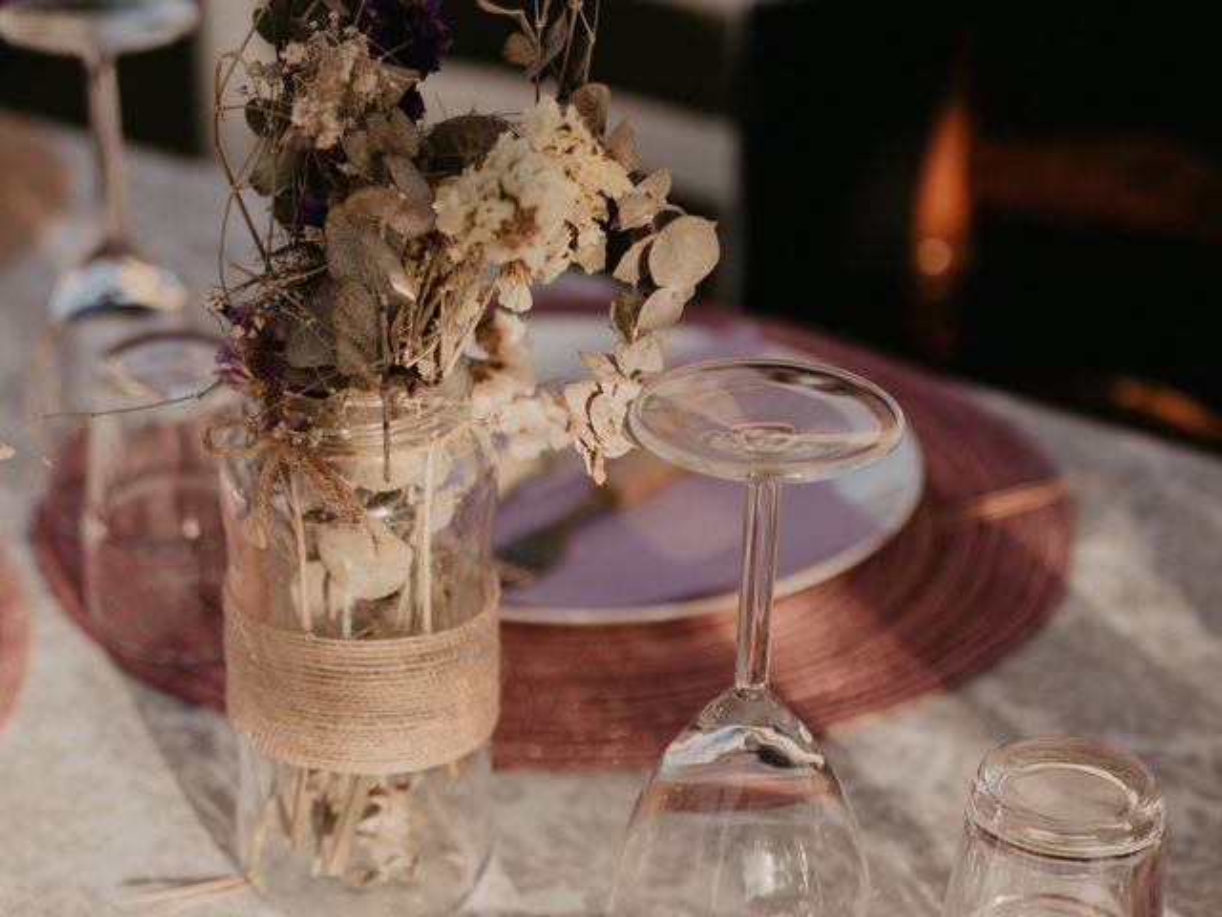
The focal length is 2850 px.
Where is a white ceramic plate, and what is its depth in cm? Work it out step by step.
Position in the image: (688, 511)
Edges: (501, 514), (917, 499)
Apparent size = √((917 - 501)² + (514 - 499)²) = 416 px
True size ≈ 14.9 cm
Depth = focal length × true size / apparent size = 2850 × 14.9 / 416 = 102.1 cm
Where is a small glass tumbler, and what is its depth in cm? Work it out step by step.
Position in the image: (153, 503)
Edges: (153, 663), (157, 335)
Apparent size = √((157 - 153)² + (663 - 335)²) = 328 px
True size ≈ 11.7 cm
Depth = focal length × true size / apparent size = 2850 × 11.7 / 328 = 101.7 cm
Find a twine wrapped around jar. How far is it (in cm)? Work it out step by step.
Position in the image: (363, 694)
Edges: (226, 692), (499, 698)
Apparent size = √((499 - 226)² + (698 - 692)²) = 273 px
True size ≈ 7.7 cm
Depth = focal length × true size / apparent size = 2850 × 7.7 / 273 = 80.4 cm
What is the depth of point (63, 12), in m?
1.106
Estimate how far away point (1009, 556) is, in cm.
103.2
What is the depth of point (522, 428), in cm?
80.7
